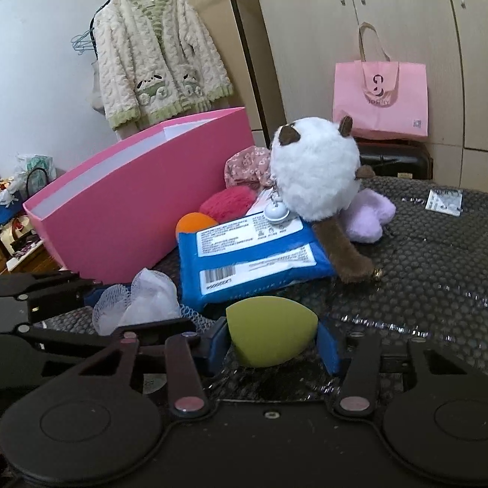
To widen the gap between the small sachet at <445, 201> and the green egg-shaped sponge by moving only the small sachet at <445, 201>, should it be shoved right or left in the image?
Right

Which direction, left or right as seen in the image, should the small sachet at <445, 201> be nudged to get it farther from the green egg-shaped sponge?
Right

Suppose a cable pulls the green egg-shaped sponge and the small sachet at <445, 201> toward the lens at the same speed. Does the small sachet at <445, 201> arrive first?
No

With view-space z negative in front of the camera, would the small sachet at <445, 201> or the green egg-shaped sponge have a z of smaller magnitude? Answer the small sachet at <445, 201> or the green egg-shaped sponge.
The green egg-shaped sponge

